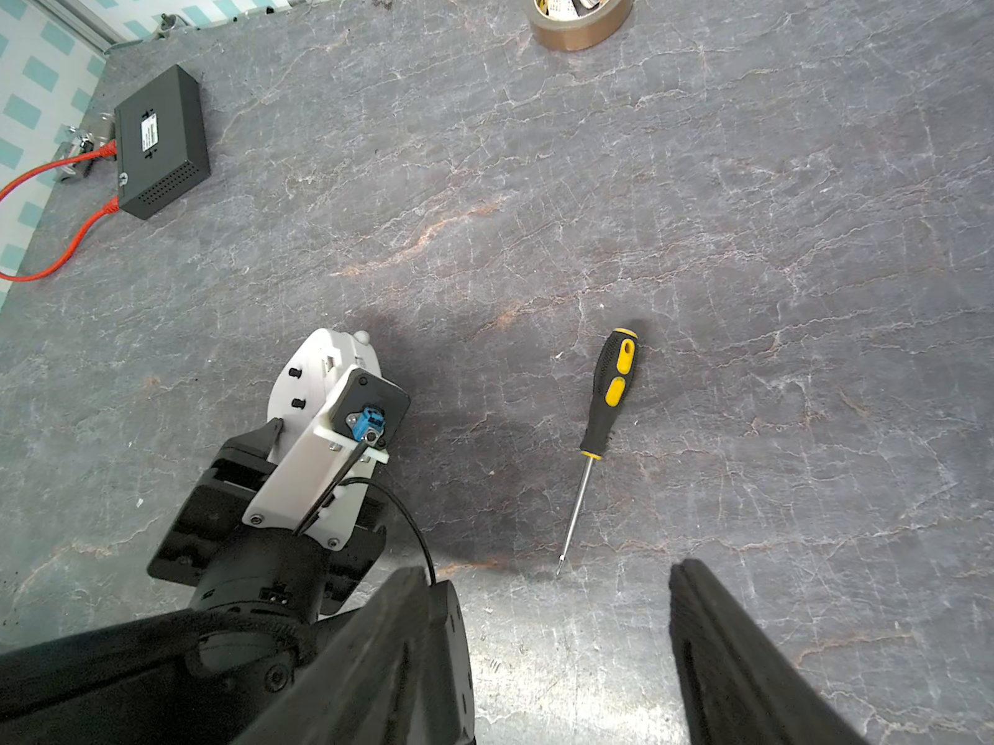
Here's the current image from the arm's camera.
State the distance between the gripper fingertips and the screwdriver. (Unit: mm) Number only.
=> 197
